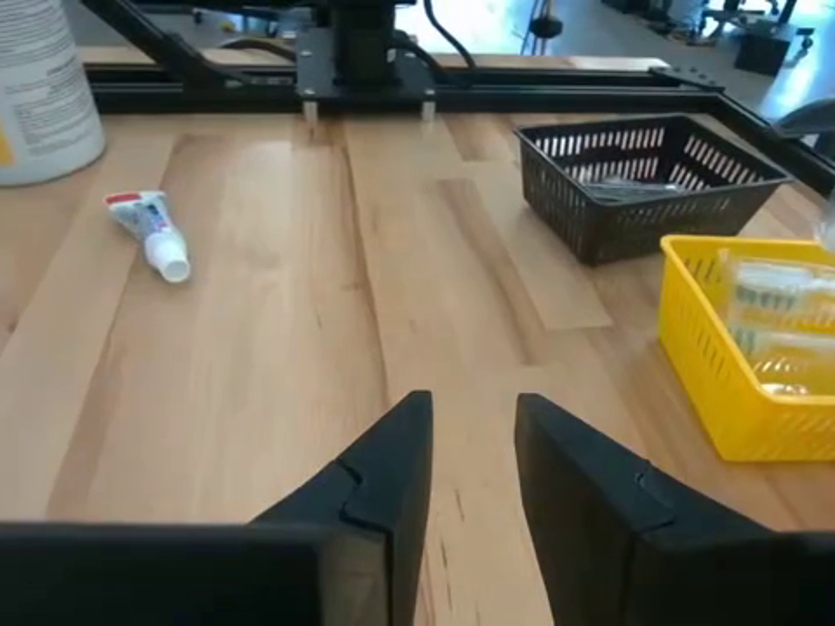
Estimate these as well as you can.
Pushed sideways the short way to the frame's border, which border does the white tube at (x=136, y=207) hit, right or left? left
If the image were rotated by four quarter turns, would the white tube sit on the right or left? left
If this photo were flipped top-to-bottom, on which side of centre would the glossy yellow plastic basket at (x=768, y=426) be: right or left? right
